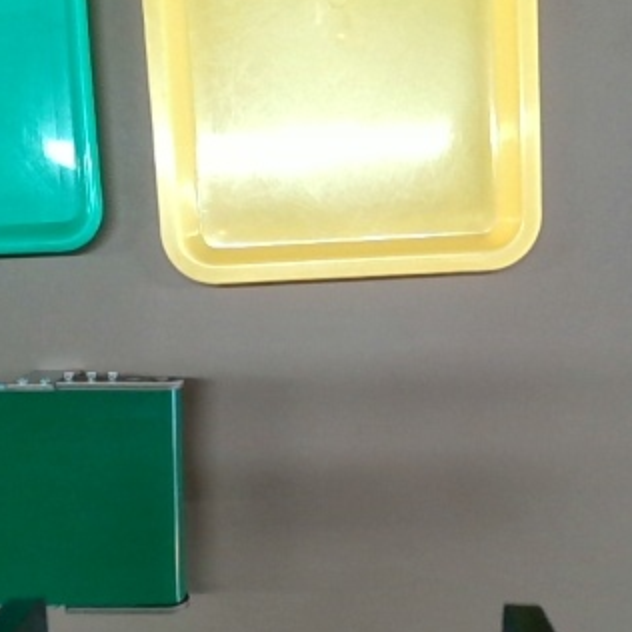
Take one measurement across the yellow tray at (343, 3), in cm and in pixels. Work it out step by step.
True size ≈ 26.7 cm
Edge pixels: (149, 71), (537, 63)
Apparent size = √((537 − 149)² + (71 − 63)²) = 388 px
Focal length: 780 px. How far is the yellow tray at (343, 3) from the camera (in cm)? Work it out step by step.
Distance from the camera = focal length × true size ÷ apparent size = 780 × 26.7 ÷ 388 = 53.7 cm
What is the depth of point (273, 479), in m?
0.584
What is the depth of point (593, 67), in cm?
54.8
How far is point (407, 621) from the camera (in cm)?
60.0
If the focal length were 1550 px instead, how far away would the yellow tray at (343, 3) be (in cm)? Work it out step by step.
Distance from the camera = focal length × true size ÷ apparent size = 1550 × 26.7 ÷ 388 = 106.7 cm
